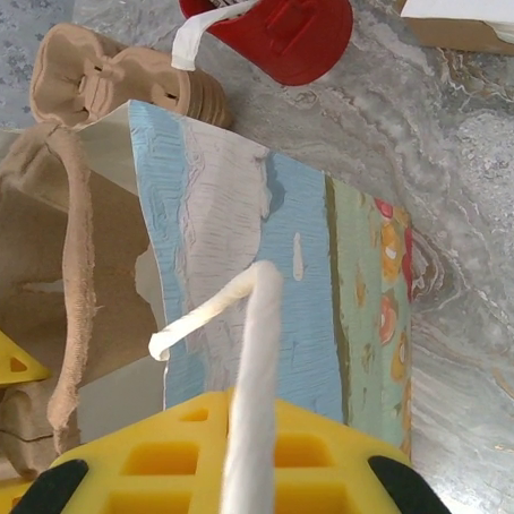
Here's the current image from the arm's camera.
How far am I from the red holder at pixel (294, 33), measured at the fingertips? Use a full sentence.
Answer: Right now, the red holder at pixel (294, 33) is 30.5 cm from the gripper tips.
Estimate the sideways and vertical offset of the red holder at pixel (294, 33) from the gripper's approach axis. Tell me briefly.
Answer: Shift 5.4 cm right and 7.3 cm up.
